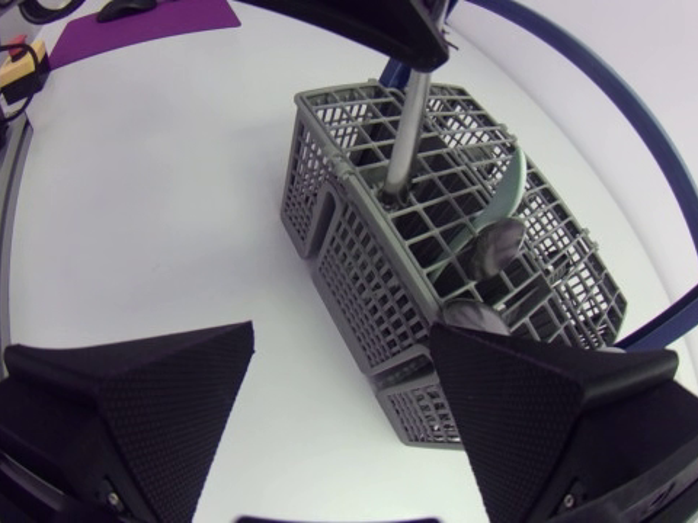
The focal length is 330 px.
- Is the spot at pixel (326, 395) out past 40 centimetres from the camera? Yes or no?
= no
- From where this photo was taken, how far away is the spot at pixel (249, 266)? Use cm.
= 24.4
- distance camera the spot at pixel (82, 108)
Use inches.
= 10.5
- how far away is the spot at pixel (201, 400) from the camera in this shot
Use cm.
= 6.9
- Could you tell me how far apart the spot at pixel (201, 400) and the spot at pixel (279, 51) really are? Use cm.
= 47.9
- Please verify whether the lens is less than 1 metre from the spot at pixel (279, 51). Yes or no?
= yes
